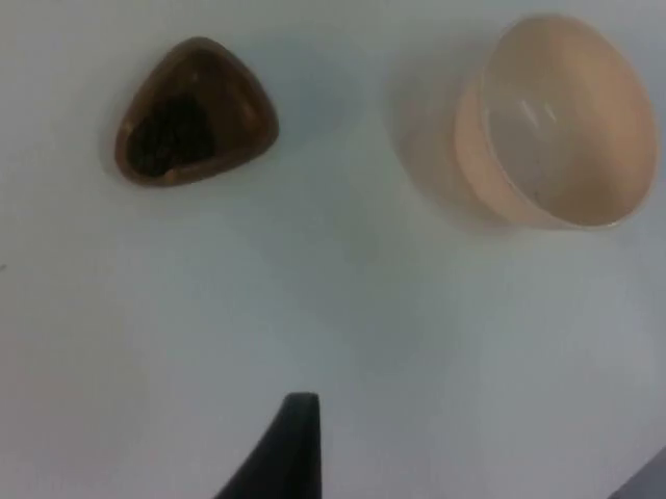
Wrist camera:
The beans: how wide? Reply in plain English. Best guess: 4.9 cm.
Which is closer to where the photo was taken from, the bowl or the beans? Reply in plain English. The beans, I think.
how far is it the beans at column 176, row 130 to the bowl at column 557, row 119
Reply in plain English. Close to 28.4 cm.
